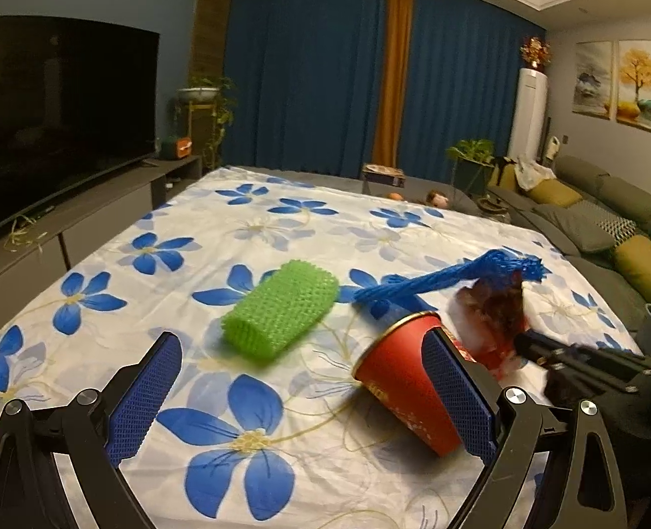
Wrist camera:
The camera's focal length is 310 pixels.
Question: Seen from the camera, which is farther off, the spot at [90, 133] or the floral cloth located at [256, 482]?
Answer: spot at [90, 133]

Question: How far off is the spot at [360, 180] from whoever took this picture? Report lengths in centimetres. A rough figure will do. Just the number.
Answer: 320

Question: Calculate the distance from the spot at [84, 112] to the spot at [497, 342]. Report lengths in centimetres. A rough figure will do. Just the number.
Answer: 165

